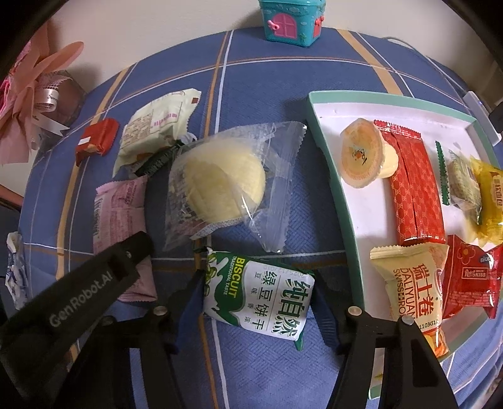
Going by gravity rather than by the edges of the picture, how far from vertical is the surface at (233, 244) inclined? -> 90°
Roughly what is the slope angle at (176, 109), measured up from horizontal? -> 21°
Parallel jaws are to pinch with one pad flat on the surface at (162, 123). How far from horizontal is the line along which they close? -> 84°
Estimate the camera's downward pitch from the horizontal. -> 71°
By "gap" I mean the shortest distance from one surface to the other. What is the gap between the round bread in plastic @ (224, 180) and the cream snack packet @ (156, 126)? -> 1.4 cm
